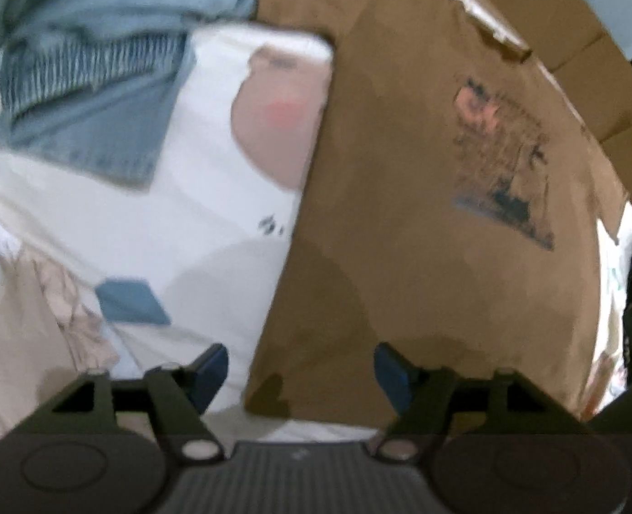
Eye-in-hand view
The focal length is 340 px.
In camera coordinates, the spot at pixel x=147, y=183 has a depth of 9.9 inches.
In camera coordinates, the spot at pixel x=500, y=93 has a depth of 16.1 inches.
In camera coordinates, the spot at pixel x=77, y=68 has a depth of 8.2 inches.
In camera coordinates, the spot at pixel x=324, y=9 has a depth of 12.8 inches.
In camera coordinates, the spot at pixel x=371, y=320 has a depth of 11.4 inches.
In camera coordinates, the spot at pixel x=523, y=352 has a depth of 13.5 inches.
